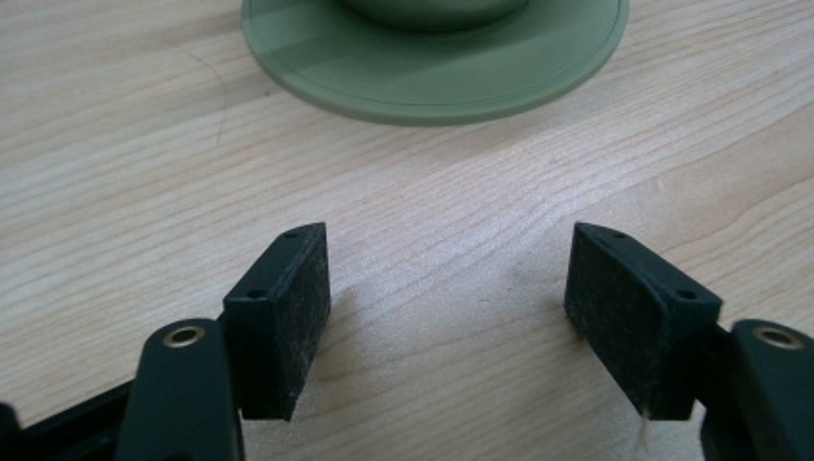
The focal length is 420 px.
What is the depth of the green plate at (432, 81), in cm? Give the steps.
Actual span: about 12.9 cm
Opposite edges: (258, 63), (605, 63)
Apparent span = 605 - 258 = 347 px
Distance from the camera = focal length * actual span / apparent span = 420 * 12.9 / 347 = 15.6 cm
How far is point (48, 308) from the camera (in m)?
0.114
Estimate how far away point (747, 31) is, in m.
0.159
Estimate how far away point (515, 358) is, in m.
0.102
